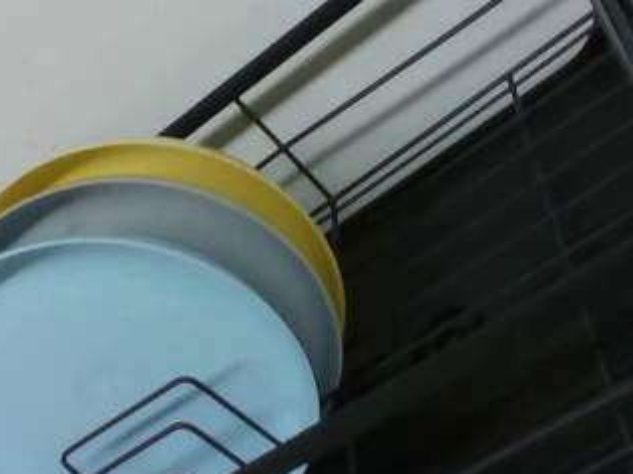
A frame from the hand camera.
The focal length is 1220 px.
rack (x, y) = x=601, y=320
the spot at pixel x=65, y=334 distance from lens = 544 mm
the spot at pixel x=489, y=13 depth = 709 mm
